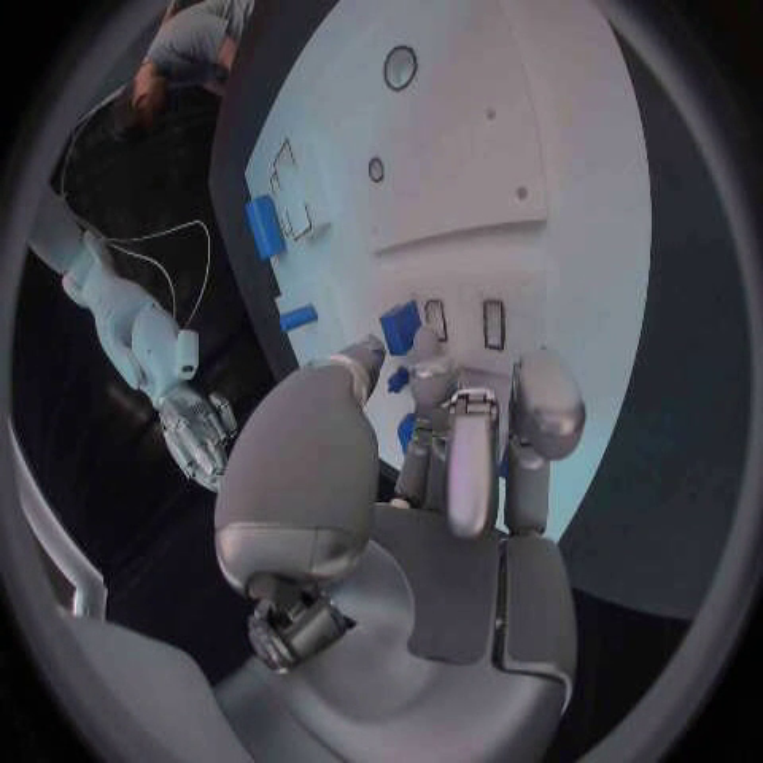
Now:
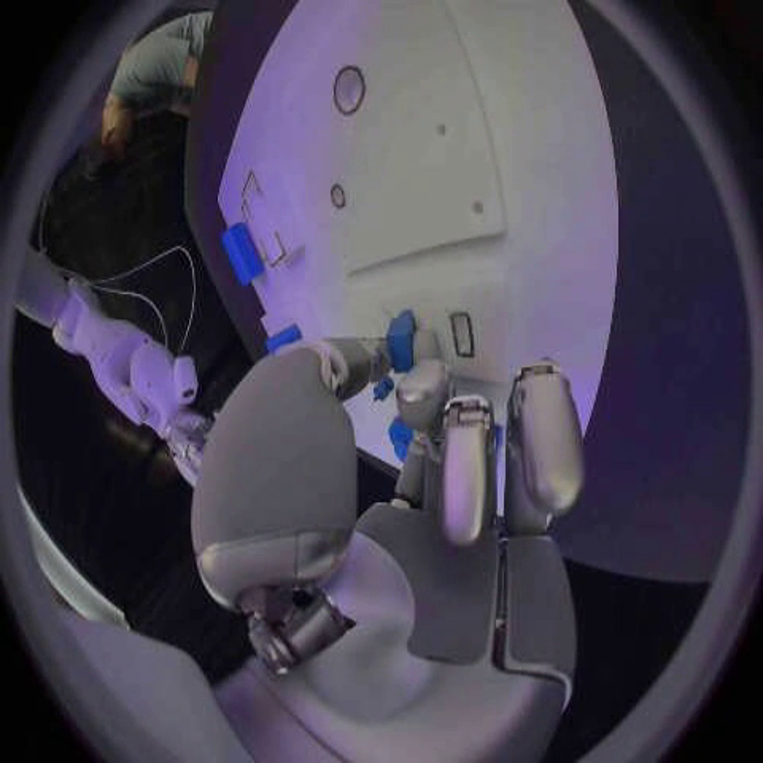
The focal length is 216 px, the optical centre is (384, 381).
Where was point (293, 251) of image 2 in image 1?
[318, 227]
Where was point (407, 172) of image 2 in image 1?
[452, 151]
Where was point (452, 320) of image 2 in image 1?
[484, 307]
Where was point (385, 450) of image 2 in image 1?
[392, 452]
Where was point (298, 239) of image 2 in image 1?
[324, 215]
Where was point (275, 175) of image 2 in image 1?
[311, 146]
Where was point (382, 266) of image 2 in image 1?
[413, 246]
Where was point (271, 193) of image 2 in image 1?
[304, 162]
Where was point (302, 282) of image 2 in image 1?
[325, 260]
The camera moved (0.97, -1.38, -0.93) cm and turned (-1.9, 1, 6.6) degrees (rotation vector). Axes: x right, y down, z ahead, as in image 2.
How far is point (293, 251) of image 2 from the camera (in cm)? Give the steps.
In image 1: (318, 227)
Lens distortion: too large to triangulate
Estimated depth ≈ 16.2 cm
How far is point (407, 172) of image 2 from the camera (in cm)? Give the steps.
In image 1: (452, 151)
Lens distortion: too large to triangulate
Estimated depth ≈ 8.4 cm
